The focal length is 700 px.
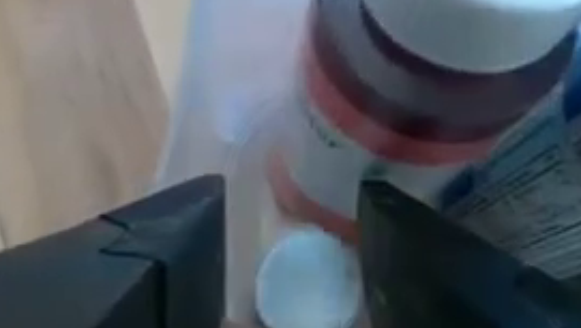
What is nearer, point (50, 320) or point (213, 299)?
point (50, 320)

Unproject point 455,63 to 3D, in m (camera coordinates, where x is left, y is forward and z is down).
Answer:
(-0.017, 0.075, -0.011)

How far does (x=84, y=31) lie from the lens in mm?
166

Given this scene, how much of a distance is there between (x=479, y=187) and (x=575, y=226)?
1.9cm

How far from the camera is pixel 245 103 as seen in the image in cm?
16.5

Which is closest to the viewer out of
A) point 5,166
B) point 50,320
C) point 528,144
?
point 50,320

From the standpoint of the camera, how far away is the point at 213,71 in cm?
16.7

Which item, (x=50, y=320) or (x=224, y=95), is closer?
(x=50, y=320)

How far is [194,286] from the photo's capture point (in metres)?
0.078

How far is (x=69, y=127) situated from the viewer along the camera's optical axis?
0.520 ft

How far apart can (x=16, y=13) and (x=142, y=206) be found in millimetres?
95

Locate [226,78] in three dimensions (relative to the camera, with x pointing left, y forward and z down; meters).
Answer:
(0.016, 0.166, -0.021)

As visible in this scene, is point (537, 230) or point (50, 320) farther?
point (537, 230)

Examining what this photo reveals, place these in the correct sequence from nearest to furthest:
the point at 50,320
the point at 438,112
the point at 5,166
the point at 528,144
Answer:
the point at 50,320, the point at 438,112, the point at 528,144, the point at 5,166

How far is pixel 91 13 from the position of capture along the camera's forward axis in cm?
16.7

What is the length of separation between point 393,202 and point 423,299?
19 mm

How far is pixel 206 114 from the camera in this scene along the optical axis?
0.536 feet

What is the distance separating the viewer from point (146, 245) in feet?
0.252

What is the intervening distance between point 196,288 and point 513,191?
0.203 ft

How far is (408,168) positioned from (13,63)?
107 mm

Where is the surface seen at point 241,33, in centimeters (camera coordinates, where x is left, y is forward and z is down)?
(1.2, 17.0, -3.3)

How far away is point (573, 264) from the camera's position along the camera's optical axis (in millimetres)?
123

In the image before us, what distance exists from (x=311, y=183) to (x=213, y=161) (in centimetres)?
5.1
